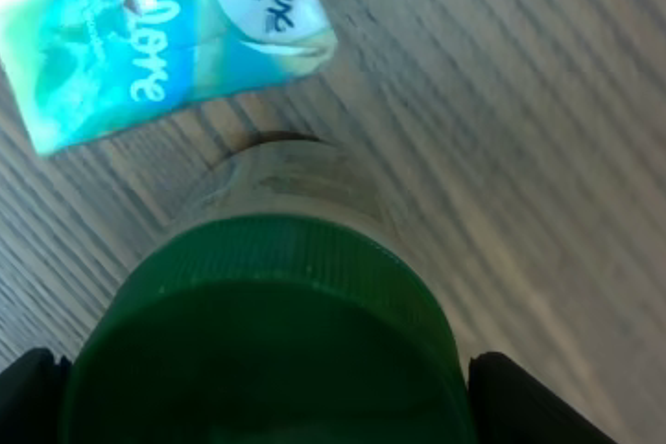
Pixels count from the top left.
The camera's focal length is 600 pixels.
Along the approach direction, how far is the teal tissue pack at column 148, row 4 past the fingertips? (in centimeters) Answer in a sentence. Moving straight along its axis, the tool tip reaches the level of the teal tissue pack at column 148, row 4 after 5.7 cm.
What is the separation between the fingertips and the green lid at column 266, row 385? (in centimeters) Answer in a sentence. From the fingertips, the distance to the green lid at column 266, row 385 comes to 1.6 cm.
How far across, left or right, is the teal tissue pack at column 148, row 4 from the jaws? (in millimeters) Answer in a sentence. The lateral move that lines the hand up with the teal tissue pack at column 148, row 4 is 29 mm to the left.
